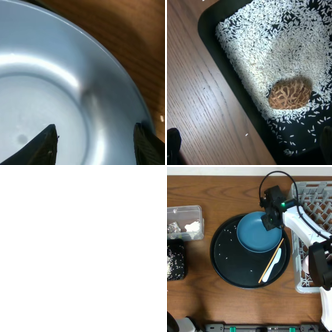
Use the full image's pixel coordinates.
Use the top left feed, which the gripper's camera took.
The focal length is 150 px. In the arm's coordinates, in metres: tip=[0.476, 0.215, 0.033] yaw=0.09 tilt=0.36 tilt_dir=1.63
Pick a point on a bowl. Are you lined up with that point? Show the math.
Bowl: at (19, 91)
Where the gripper would land: (95, 121)
Offset right in the image ≈ -0.062 m
Offset up in the image ≈ 0.025 m
Image right, in the arm's axes = (cos(yaw), sin(yaw)) = (cos(0.09), sin(0.09)) = (0.996, 0.090)
Image up, in the arm's axes = (-sin(yaw), cos(yaw)) = (-0.090, 0.996)
Move = offset right × image right + offset up × image up = -0.062 × (0.996, 0.090) + 0.025 × (-0.090, 0.996) = (-0.064, 0.019) m
Goal = tip + move = (0.476, 0.215) + (-0.064, 0.019) = (0.412, 0.234) m
Length of the move = √((-0.064)² + 0.019²) = 0.067 m
Lined up (within 0.02 m)? 0.067 ≥ 0.02, so no
